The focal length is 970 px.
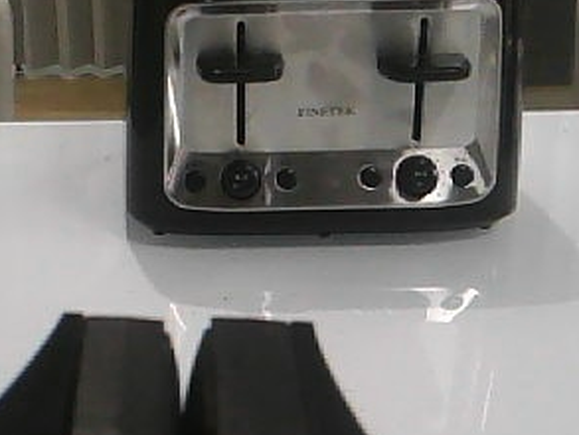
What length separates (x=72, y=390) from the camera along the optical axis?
9.8 cm

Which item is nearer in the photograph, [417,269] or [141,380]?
[141,380]

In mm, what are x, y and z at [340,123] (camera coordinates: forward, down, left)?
(632, -61, -33)

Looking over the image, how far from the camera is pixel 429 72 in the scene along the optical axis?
0.614 metres

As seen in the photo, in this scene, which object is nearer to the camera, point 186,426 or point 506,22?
point 186,426

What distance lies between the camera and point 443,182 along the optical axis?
0.644m

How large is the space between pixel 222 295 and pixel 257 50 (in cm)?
15.6

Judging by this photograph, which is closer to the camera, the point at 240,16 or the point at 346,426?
the point at 346,426

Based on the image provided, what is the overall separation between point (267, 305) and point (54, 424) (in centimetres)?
48.3

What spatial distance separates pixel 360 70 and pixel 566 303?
0.185m

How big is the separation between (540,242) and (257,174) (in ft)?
0.638

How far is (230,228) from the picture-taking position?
641 mm

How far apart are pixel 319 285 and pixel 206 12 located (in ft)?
0.598

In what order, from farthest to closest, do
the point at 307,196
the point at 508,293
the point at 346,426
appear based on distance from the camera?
the point at 307,196
the point at 508,293
the point at 346,426

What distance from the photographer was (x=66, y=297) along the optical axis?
0.571m

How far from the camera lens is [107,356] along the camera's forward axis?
10.6 centimetres

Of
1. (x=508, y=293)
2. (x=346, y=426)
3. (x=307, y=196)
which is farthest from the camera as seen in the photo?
(x=307, y=196)

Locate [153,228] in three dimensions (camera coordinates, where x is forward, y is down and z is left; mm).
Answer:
(650, 8, 92)

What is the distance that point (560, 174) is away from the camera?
795 millimetres

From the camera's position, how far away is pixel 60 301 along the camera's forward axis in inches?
22.37

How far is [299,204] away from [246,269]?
0.057 meters

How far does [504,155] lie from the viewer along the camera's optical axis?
2.131 feet

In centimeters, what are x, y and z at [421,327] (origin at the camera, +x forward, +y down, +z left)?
(55.3, 6.0, -7.2)
